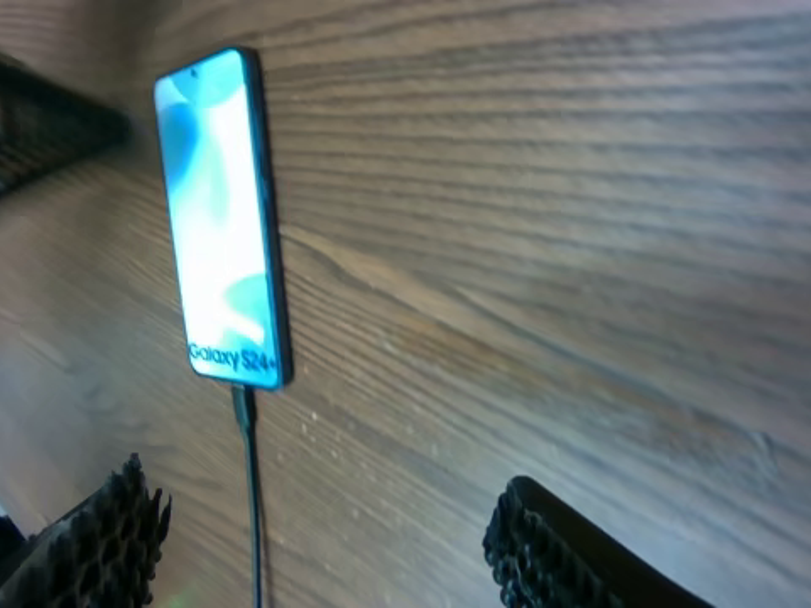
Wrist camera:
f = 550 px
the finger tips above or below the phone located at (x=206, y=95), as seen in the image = below
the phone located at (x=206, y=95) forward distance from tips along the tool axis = 20 centimetres
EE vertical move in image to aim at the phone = up
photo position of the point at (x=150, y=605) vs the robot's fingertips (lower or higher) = lower
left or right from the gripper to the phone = left
